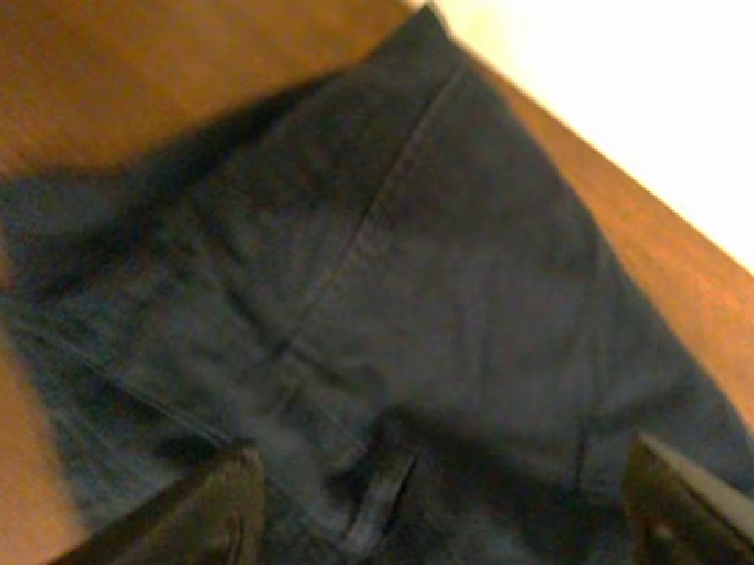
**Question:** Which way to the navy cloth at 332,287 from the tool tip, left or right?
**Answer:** Left for the navy cloth at 332,287.

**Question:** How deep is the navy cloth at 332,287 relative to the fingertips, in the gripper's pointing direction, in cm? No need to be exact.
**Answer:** Something like 16 cm.

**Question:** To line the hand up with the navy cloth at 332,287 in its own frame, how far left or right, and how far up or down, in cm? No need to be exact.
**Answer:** The gripper should go 6 cm to the left and 4 cm down.

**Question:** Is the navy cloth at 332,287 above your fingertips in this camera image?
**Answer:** Yes.

